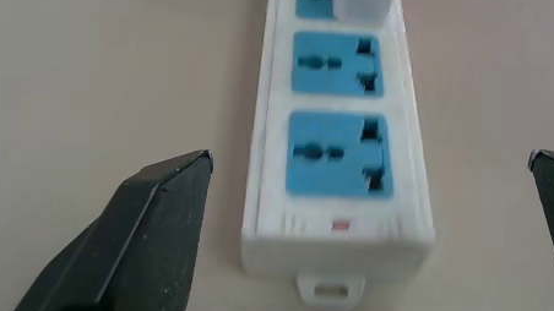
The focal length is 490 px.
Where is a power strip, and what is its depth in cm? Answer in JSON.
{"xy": [337, 214], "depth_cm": 13.7}
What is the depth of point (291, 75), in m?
0.17
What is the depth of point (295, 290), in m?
0.16
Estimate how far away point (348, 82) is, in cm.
16.8
